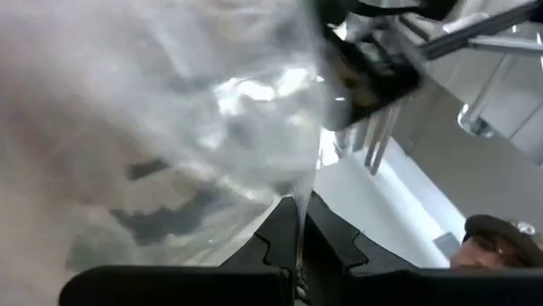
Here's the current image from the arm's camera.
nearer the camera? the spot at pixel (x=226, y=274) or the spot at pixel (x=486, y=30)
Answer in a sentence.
When the spot at pixel (x=226, y=274) and the spot at pixel (x=486, y=30) are compared by distance to the camera, the closer is the spot at pixel (x=226, y=274).

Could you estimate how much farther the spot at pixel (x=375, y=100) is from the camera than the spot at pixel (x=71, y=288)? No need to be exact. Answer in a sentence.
In this image, the spot at pixel (x=375, y=100) is behind the spot at pixel (x=71, y=288) by roughly 4 inches.

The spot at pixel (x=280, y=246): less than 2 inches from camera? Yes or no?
No

